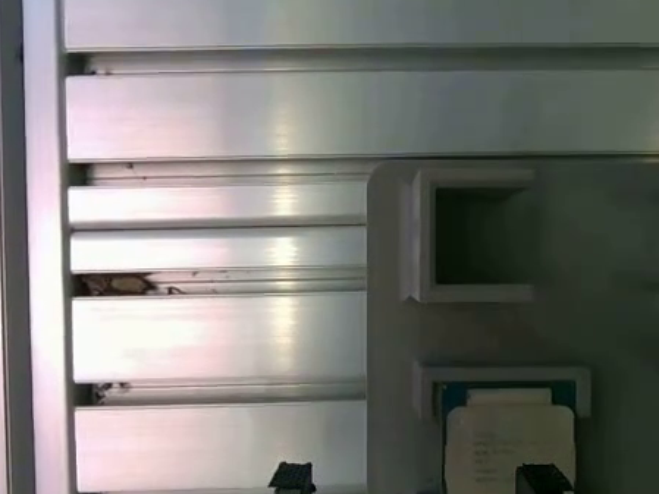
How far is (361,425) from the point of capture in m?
0.208

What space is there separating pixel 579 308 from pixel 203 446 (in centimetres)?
14.4

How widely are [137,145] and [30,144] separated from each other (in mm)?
38

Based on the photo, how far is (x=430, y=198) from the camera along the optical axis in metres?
0.165

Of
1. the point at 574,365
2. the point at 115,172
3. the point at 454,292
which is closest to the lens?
the point at 454,292

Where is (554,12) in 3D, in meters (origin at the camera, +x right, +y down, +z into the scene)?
(0.082, -0.086, 0.207)

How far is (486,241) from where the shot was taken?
0.201 m

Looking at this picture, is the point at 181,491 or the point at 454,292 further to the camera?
the point at 181,491

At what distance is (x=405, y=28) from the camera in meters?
0.210

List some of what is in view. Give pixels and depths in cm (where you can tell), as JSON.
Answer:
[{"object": "cpu", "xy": [508, 459]}, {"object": "fixture pockets", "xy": [477, 232], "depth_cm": 20.1}]

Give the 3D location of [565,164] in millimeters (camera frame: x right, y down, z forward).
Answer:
(84, -29, 200)

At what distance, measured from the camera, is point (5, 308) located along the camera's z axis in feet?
0.716

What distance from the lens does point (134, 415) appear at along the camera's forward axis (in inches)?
8.45

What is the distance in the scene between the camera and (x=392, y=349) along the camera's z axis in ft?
0.664

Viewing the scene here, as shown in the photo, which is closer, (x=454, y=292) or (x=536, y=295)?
(x=454, y=292)

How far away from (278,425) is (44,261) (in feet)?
0.337

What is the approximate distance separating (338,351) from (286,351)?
1.9cm

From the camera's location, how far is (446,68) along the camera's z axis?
21.0cm
